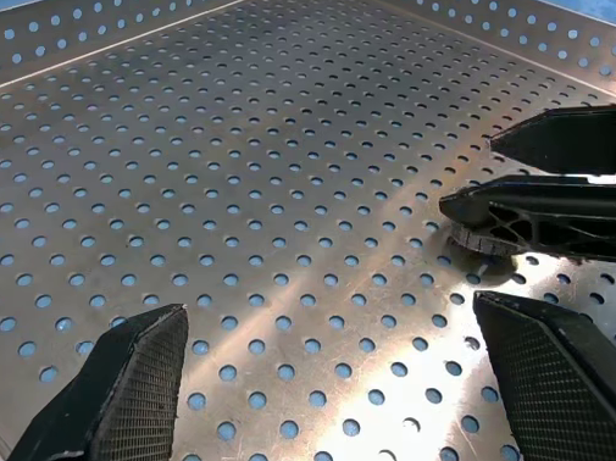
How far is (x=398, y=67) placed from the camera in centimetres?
34.4

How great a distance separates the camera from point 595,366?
70 millimetres

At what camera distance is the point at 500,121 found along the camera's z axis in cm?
30.9

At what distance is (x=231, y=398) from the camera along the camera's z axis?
6.49 inches

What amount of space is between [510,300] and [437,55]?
306mm

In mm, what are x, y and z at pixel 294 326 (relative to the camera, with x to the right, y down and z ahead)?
(-5, 38, 189)

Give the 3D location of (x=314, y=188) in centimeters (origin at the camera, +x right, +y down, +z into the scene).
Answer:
(0.3, -2.1, 24.7)

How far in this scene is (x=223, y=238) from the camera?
0.217 m

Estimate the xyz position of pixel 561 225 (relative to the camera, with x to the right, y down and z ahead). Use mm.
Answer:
(86, -2, 167)

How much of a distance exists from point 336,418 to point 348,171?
0.136m

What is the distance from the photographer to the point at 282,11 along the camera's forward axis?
1.284 feet

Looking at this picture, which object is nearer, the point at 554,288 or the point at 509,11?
the point at 554,288

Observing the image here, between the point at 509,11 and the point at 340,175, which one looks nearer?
the point at 340,175

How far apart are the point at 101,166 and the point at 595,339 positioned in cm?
23.2

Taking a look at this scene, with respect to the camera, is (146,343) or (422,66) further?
(422,66)

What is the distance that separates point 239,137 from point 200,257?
3.56 inches

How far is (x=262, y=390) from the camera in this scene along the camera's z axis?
168 mm

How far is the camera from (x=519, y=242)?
0.189 metres

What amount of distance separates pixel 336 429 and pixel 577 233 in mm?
106

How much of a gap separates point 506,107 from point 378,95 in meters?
0.085

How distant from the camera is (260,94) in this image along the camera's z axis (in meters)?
0.304

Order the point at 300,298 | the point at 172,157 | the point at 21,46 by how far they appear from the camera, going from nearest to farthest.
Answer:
the point at 300,298 < the point at 172,157 < the point at 21,46

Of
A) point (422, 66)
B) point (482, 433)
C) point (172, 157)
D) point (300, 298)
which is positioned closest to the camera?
point (482, 433)
